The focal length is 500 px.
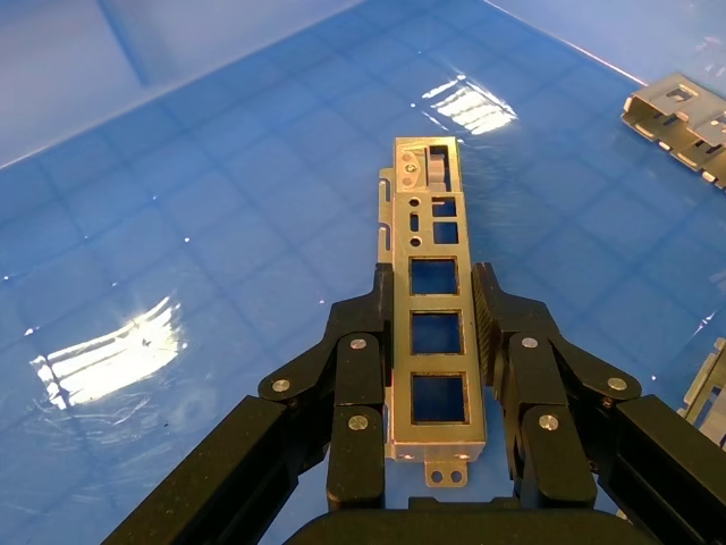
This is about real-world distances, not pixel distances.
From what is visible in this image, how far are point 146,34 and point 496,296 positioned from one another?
21.9 cm

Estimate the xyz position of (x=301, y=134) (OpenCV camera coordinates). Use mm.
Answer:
(-30, -67, 245)

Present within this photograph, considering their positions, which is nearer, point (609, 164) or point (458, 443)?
point (458, 443)

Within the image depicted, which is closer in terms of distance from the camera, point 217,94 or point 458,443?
point 458,443

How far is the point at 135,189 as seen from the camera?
9.27 inches

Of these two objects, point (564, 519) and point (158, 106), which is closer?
point (564, 519)

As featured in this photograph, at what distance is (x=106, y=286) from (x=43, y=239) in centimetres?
4.4

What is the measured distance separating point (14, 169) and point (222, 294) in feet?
0.444

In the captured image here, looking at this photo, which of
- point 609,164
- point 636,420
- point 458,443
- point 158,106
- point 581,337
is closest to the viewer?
point 636,420

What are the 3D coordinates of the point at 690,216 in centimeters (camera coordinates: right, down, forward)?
(13.8, -2.4, 19.6)

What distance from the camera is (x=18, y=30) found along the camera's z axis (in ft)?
0.731

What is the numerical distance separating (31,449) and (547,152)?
0.233 m

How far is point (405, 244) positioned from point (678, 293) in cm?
10.6

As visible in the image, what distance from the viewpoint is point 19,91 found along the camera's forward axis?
0.237 metres

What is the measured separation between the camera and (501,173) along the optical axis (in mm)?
219

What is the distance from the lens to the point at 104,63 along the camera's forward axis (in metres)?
0.249

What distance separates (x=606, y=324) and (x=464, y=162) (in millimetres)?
96

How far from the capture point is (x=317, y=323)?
0.188 metres

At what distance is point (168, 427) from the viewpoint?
17.2 cm

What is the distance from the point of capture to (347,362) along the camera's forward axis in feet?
0.373

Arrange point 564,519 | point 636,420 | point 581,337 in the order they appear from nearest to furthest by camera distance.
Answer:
point 564,519
point 636,420
point 581,337

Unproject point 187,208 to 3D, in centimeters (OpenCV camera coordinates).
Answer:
(-7.7, -2.8, 22.6)

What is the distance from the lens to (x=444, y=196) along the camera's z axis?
187 millimetres
